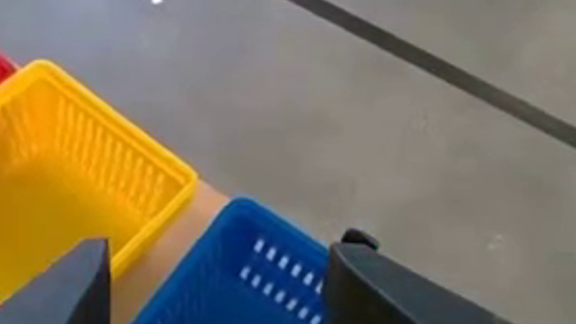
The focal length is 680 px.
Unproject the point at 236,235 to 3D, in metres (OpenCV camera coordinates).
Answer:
(-0.027, 0.037, 0.338)

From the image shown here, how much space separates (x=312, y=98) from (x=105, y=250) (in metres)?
1.78

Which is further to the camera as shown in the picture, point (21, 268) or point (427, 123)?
point (427, 123)

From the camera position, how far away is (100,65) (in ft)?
5.70

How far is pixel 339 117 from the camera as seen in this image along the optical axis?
1.86m

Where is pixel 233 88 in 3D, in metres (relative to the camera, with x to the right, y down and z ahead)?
(-0.150, -0.198, 1.818)

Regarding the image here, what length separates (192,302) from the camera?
1.101ft

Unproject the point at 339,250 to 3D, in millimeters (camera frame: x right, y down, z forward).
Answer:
(7, 13, 104)

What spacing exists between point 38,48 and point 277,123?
664 millimetres

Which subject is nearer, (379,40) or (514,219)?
(514,219)

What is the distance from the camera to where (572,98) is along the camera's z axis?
212.6 centimetres

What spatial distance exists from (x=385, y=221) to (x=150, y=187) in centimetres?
139.3

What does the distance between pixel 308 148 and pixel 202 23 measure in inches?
19.24

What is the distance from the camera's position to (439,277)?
164.9cm

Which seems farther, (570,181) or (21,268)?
(570,181)

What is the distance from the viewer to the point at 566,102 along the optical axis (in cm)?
211.3

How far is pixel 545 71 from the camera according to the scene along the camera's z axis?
2171 millimetres

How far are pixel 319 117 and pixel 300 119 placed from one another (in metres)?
0.05

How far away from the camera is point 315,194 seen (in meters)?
1.69

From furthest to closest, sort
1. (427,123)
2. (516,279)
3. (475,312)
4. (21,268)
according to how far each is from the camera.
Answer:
(427,123) → (516,279) → (21,268) → (475,312)

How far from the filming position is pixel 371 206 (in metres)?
1.71

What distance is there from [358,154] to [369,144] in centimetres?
4.8

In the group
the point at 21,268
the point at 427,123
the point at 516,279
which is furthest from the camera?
the point at 427,123
